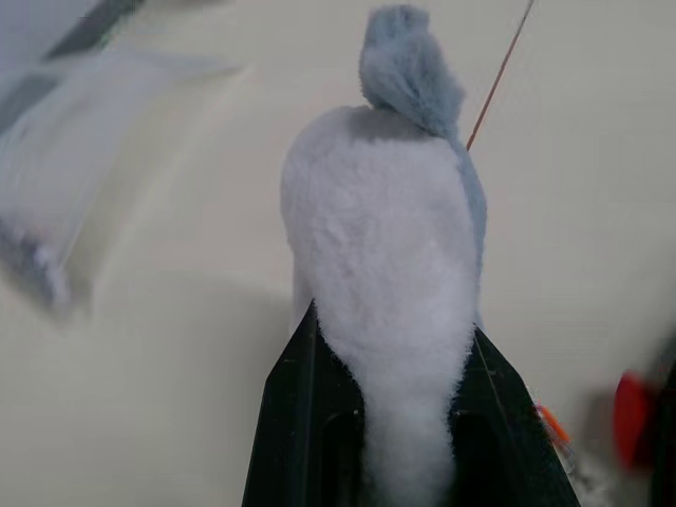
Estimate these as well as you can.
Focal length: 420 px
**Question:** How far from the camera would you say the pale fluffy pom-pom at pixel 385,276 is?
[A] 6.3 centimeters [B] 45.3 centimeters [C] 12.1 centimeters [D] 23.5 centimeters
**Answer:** [A]

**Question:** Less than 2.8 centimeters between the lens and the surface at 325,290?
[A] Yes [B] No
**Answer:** [B]

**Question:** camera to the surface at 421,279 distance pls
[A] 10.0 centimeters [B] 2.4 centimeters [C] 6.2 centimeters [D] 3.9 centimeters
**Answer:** [C]

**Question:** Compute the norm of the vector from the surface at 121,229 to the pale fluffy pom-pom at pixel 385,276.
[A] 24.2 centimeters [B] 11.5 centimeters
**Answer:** [A]

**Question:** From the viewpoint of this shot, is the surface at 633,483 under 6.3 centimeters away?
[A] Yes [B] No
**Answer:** [B]

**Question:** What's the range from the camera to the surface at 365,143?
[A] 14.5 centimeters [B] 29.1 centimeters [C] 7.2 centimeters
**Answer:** [C]

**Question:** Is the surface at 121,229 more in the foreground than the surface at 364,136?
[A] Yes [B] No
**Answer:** [B]

